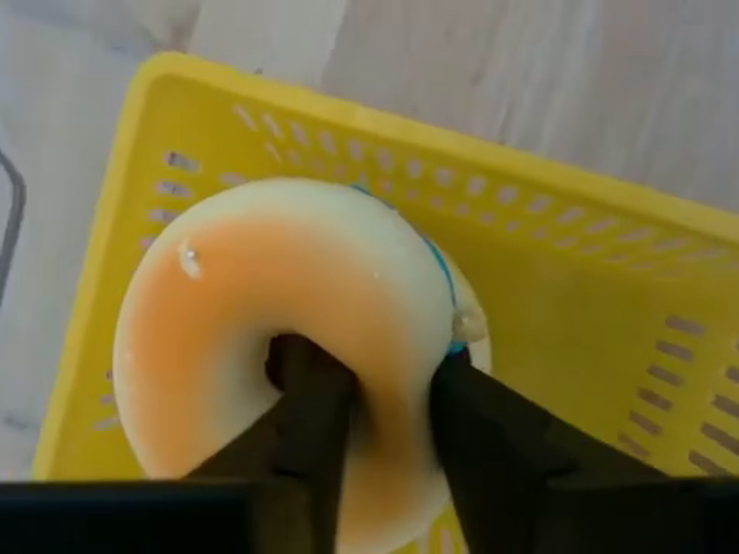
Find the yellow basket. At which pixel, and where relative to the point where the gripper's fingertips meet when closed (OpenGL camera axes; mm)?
(642,308), offset (74, 11, -37)

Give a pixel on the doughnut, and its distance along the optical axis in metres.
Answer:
[280,308], 0.093 metres

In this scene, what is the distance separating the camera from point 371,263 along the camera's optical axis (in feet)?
0.291

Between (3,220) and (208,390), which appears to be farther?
(3,220)

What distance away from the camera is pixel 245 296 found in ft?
0.305

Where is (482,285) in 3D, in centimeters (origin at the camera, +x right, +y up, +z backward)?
(3.3, -0.3, -15.1)

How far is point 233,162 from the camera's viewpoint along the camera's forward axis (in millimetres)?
130

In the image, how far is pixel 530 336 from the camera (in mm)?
150

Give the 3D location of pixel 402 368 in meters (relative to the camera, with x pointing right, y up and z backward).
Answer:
(0.006, -0.016, -0.089)

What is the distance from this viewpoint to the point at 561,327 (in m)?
0.149

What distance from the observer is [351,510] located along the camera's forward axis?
9.7 centimetres

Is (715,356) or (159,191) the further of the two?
(715,356)

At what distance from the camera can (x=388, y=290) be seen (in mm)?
88

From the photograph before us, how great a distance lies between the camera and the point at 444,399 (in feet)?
0.295

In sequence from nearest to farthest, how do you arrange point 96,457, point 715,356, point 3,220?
1. point 96,457
2. point 715,356
3. point 3,220

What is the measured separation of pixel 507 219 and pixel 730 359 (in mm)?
76

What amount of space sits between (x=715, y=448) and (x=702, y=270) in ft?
0.192

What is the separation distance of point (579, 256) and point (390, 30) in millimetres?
86

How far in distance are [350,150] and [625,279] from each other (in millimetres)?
88
